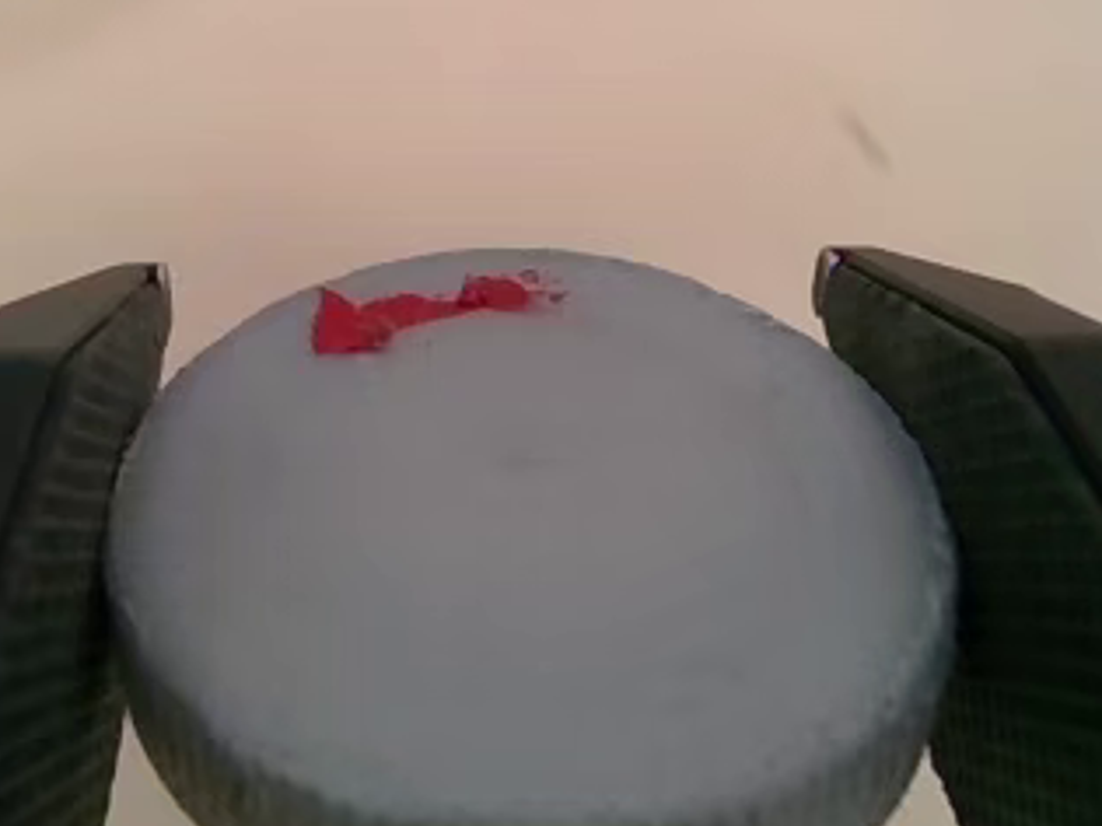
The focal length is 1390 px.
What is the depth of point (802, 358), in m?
0.086
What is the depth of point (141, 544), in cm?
7.7
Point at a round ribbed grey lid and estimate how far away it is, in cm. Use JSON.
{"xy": [537, 621], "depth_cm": 7.0}
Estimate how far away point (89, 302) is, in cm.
8.7
